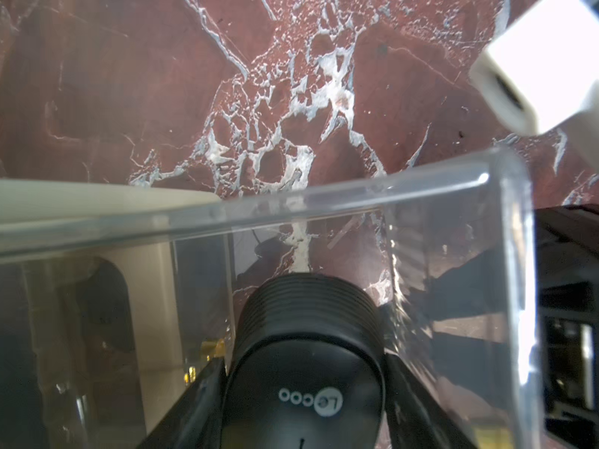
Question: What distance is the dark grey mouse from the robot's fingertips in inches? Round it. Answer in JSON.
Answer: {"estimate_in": 1}

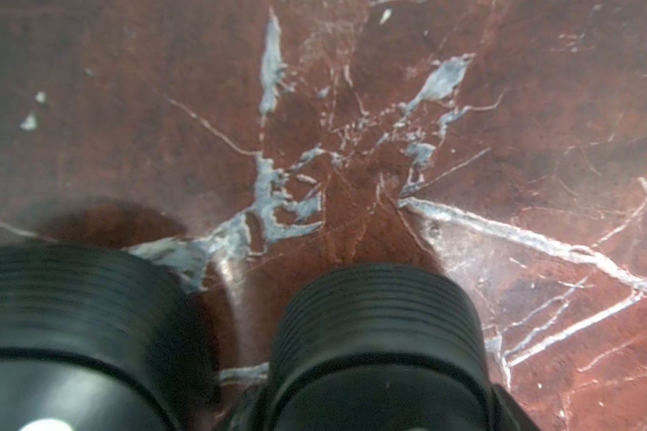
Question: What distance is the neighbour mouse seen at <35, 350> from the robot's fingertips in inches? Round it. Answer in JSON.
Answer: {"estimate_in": 3}

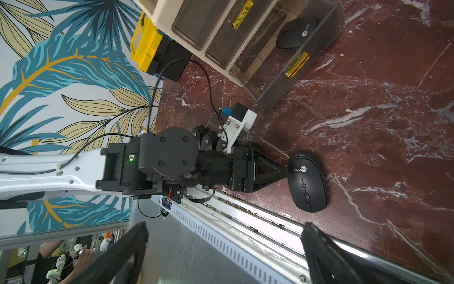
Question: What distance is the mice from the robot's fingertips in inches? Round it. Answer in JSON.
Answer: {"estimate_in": 14}

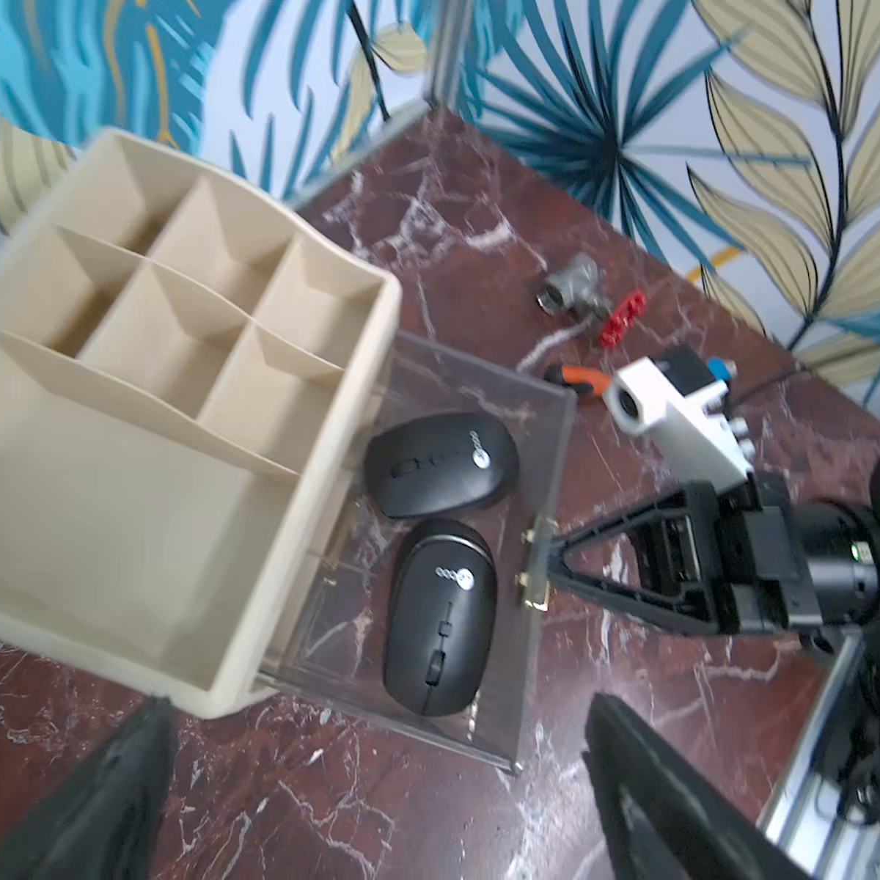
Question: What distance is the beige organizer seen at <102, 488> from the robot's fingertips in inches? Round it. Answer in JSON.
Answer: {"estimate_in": 7}

